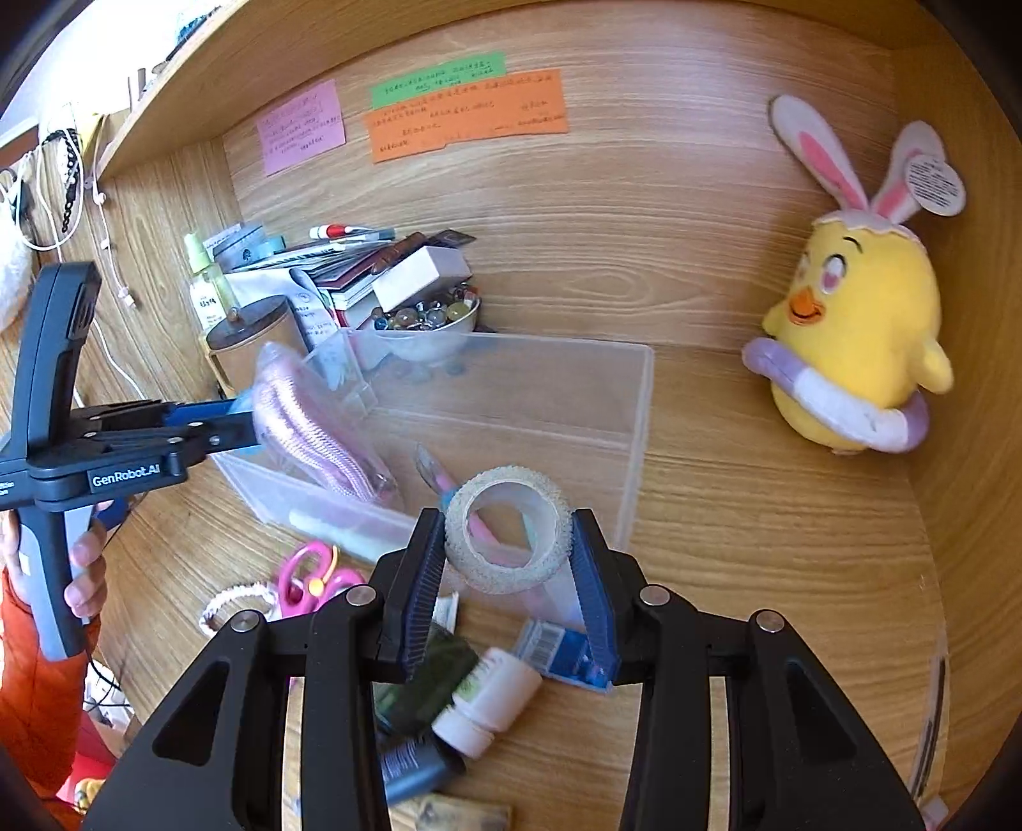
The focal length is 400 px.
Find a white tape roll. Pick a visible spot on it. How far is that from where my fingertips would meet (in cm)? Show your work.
Where the fingertips would meet: pixel (506, 535), depth ≈ 12.9 cm
White tape roll: pixel (523, 489), depth ≈ 12.2 cm
Ahead = object depth - fingertip depth = 12.2 - 12.9 = -0.7 cm
Right of the fingertips ≈ 0.5 cm
Down from the fingertips ≈ -1.7 cm
Total distance = sqrt(ahead^2 + right^2 + down^2) = sqrt((-0.7)^2 + 0.5^2 + (-1.7)^2) = 1.9 cm
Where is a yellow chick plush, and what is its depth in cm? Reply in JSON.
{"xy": [828, 335], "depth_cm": 18.1}
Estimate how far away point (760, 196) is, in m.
0.244
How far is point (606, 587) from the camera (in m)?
0.080
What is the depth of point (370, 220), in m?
0.389
